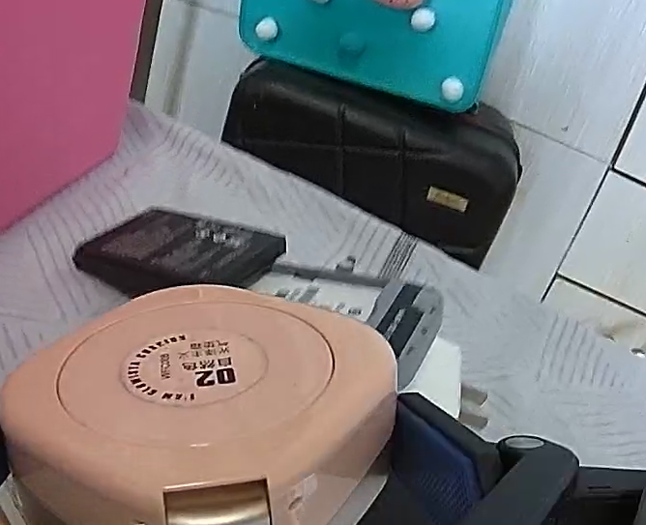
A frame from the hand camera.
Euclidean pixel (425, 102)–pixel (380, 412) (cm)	76.8
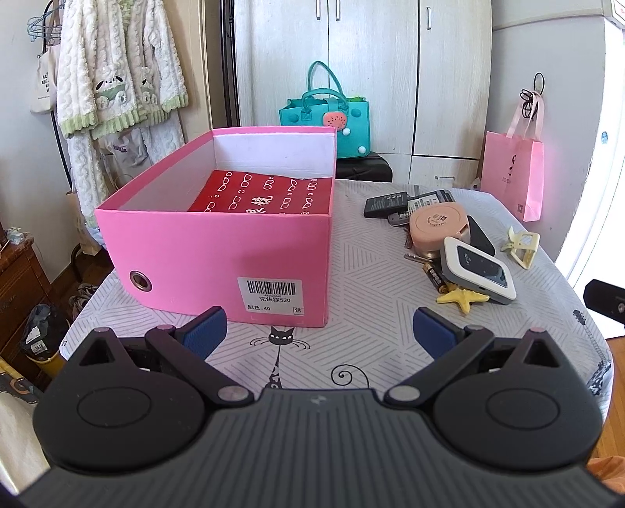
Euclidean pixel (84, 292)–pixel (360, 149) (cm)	137.9
